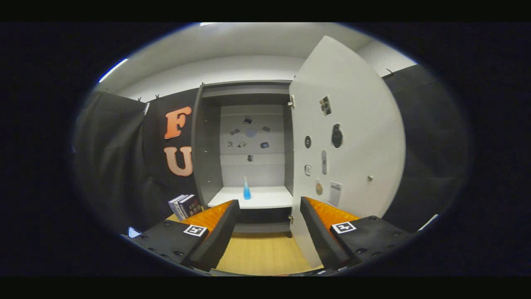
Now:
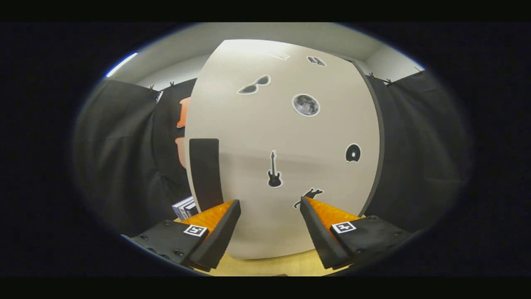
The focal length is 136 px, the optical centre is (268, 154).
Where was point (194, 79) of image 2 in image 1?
[179, 92]
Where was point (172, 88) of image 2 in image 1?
[158, 101]
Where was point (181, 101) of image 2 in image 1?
[166, 114]
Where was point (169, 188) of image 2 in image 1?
[161, 190]
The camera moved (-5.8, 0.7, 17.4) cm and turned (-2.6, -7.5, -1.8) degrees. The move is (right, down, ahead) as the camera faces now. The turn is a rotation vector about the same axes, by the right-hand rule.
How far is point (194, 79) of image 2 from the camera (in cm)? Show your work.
In image 1: (179, 92)
Lens distortion: too large to triangulate
Estimated depth ≈ 108.9 cm
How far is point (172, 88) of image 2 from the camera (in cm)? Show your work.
In image 1: (158, 101)
Lens distortion: too large to triangulate
Estimated depth ≈ 112.0 cm
